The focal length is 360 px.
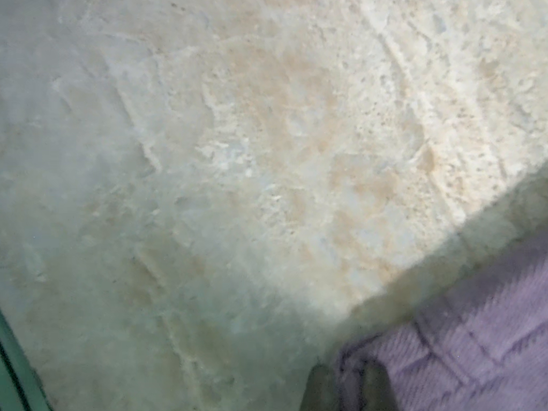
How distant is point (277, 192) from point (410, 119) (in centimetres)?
4.1

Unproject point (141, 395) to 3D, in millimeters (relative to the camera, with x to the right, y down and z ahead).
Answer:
(-36, 50, 118)

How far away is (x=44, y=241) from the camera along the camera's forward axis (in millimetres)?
117

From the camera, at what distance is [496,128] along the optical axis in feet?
0.28

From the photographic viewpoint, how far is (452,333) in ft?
0.29

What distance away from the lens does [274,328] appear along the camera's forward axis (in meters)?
0.11

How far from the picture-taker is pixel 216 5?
9.7 cm

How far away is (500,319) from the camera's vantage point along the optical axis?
8.4 cm

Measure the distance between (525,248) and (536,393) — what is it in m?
0.04

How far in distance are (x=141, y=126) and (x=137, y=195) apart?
0.70 inches

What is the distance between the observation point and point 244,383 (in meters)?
0.11

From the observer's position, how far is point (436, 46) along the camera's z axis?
0.282ft

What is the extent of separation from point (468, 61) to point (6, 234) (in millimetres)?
136

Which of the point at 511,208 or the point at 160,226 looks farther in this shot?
the point at 160,226

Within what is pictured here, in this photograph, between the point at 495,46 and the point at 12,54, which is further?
the point at 12,54

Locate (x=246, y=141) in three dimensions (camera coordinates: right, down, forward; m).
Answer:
(-0.007, -0.016, 0.101)

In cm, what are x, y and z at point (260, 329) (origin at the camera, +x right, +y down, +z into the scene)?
(-0.3, 3.2, 10.8)

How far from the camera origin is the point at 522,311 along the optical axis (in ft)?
0.27

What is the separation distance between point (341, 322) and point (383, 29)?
0.249ft

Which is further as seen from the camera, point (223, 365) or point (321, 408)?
point (223, 365)

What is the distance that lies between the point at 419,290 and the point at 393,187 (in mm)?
28
